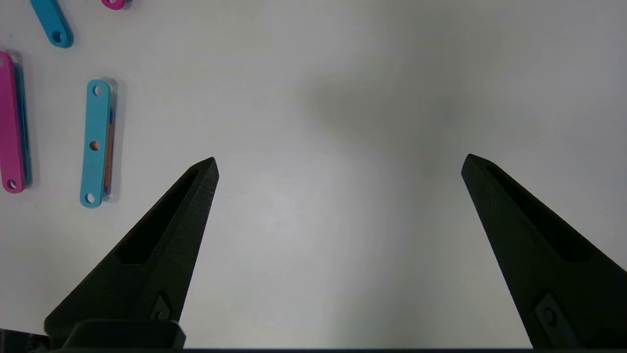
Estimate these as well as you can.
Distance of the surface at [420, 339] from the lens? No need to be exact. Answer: 31 centimeters
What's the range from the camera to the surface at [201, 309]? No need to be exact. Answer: 32 centimeters
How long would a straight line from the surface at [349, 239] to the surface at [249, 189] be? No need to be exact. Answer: 11 centimeters
